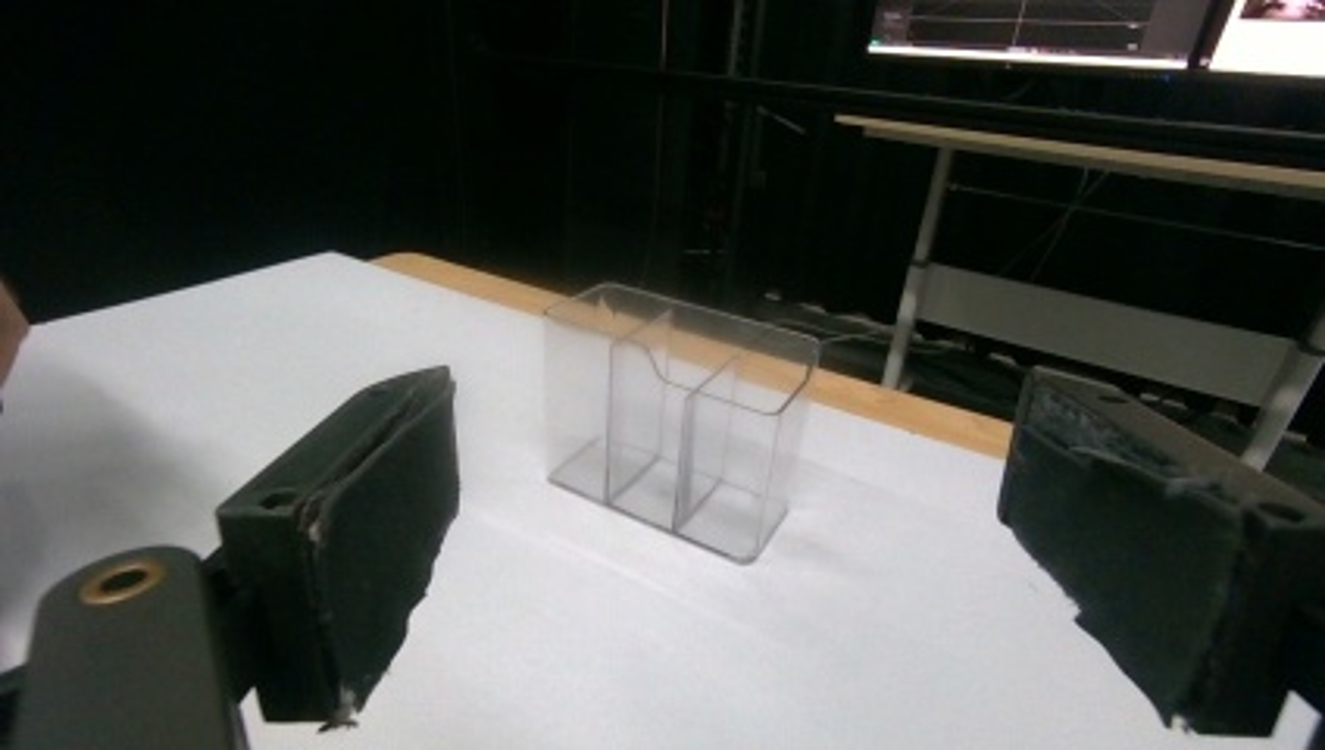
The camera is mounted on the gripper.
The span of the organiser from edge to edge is 132 millimeters.
